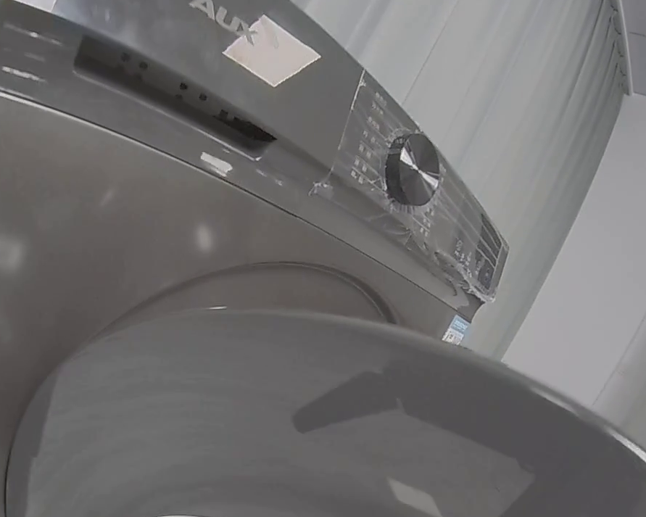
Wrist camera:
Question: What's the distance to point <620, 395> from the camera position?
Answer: 2.00 m.

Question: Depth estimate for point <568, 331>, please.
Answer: 2.26 m.

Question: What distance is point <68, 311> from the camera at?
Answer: 0.19 m.

